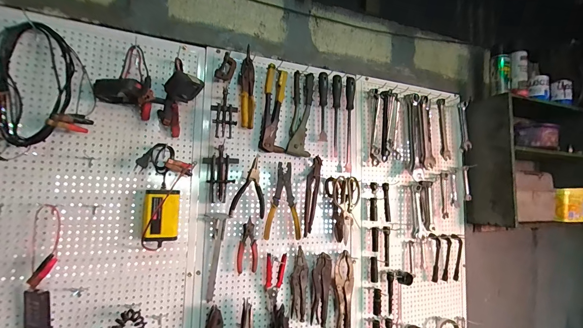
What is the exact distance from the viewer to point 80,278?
0.725m

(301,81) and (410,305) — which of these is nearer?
(301,81)

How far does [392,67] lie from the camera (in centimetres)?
115.3

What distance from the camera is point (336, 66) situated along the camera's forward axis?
1.045m

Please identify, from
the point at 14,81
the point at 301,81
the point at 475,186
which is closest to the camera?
the point at 14,81

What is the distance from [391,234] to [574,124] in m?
0.967

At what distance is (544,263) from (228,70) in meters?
1.657

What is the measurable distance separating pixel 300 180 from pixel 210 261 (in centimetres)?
35.0

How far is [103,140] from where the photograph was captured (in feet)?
2.507

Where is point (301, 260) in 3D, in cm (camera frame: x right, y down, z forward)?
(2.9, 28.7, 90.4)

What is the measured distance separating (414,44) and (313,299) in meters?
1.025

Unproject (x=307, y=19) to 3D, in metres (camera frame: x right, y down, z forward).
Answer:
(0.053, -0.483, 1.007)

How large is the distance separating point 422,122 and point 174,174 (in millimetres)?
856

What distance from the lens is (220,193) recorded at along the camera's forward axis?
82.1 centimetres

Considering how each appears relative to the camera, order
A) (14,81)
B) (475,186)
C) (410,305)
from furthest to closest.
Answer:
1. (475,186)
2. (410,305)
3. (14,81)

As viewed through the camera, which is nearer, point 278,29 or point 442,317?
point 278,29

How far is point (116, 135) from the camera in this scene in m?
0.778

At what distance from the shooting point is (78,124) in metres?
0.713

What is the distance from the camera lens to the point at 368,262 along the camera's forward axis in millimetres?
1017

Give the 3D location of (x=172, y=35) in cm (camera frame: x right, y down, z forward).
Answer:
(-32.9, -35.5, 83.3)

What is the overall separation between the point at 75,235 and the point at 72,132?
24.9 centimetres

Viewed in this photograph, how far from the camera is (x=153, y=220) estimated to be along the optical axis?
727 millimetres

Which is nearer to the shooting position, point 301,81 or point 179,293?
point 179,293
